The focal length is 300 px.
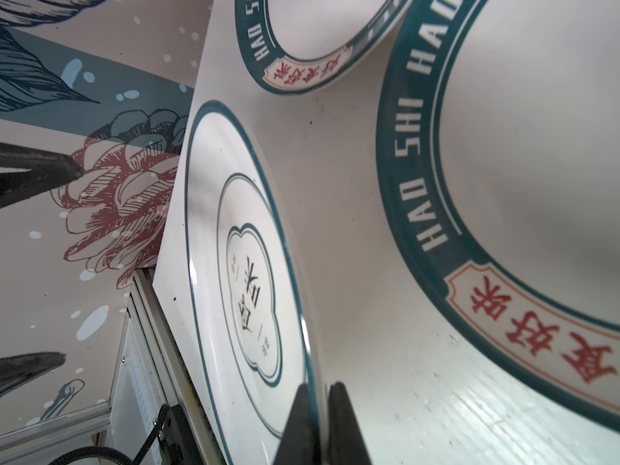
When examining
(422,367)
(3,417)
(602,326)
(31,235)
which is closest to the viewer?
(602,326)

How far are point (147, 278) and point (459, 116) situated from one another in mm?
484

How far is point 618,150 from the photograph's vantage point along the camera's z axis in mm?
91

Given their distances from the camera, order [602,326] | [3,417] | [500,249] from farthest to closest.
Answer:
1. [3,417]
2. [500,249]
3. [602,326]

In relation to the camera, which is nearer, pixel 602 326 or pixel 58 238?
pixel 602 326

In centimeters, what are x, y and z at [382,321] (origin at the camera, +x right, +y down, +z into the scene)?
(3.9, 4.4, 15.9)

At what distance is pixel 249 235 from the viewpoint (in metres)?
0.139

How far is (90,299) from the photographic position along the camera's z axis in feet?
1.534

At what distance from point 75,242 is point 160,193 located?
120mm

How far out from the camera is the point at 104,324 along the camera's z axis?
502 mm

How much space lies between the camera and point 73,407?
21.69 inches

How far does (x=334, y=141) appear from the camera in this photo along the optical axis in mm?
183

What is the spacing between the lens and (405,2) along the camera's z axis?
12.9cm

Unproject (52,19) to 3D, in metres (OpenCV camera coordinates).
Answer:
(-0.251, -0.195, 0.300)

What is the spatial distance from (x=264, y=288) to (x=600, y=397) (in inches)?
4.64

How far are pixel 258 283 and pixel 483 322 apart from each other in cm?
9.3

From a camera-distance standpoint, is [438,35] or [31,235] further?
[31,235]

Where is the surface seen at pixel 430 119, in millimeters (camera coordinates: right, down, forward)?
(53, -47, 130)

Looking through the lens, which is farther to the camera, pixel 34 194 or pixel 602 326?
pixel 34 194

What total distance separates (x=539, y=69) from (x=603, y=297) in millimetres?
77

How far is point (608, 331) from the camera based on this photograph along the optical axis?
0.295 feet

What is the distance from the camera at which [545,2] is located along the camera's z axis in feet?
0.345

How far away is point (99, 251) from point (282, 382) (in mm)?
421
